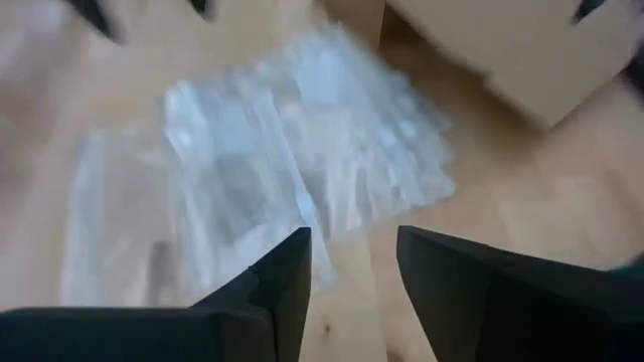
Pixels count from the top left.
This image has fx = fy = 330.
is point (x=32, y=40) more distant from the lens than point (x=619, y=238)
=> yes
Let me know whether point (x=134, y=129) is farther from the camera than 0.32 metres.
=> no
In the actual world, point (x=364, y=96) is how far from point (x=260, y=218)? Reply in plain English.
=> 0.124 metres or so.
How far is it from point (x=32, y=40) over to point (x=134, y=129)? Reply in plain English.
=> They're about 0.171 metres apart.
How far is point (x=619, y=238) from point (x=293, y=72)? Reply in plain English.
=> approx 0.249 metres
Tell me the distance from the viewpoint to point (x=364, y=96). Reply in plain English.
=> The depth is 0.251 metres.
